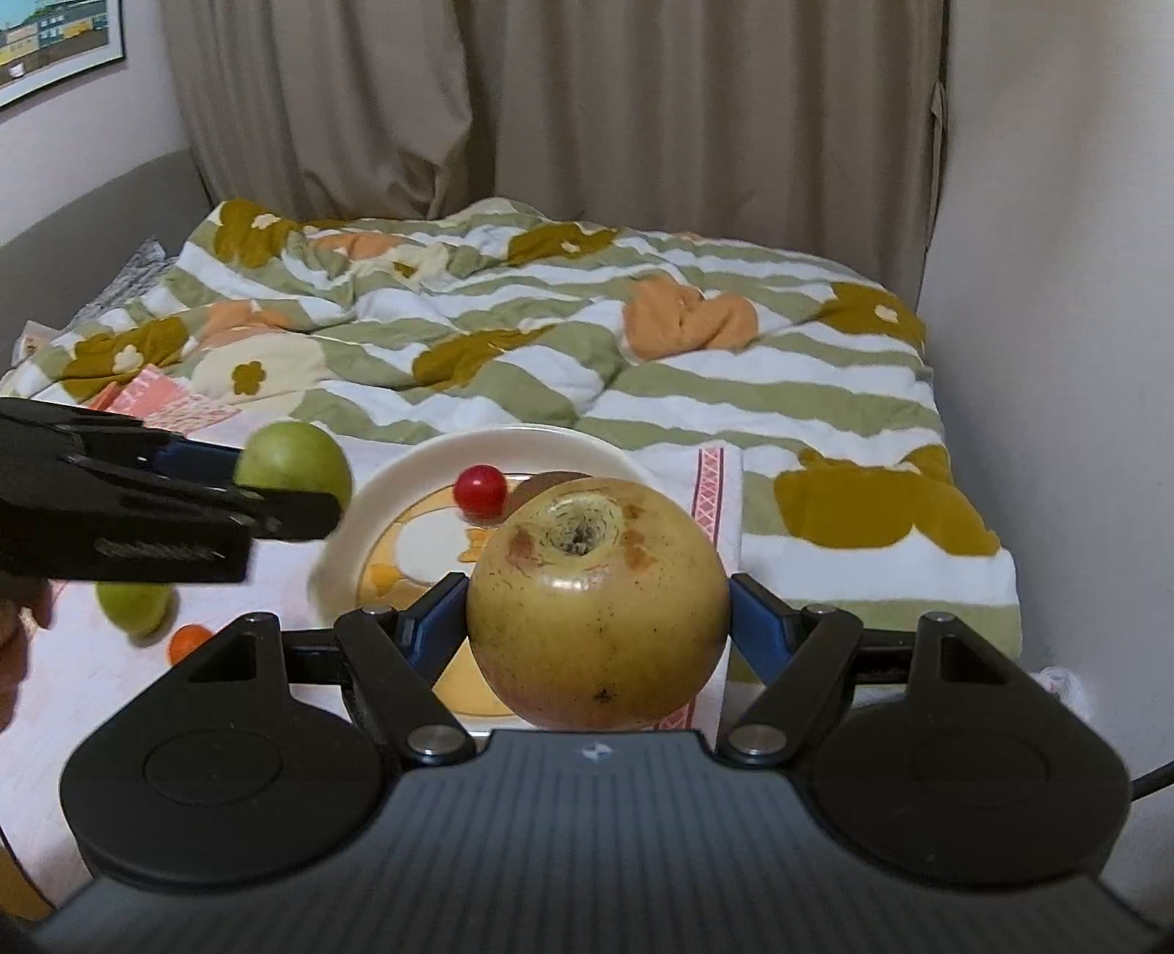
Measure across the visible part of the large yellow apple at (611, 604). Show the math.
Real size ≈ 5.9 cm
Endpoints: (467, 604), (728, 604)
Size in pixels = 728 - 467 = 261 px
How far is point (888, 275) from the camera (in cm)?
116.9
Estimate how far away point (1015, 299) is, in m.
0.658
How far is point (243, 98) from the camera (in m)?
1.129
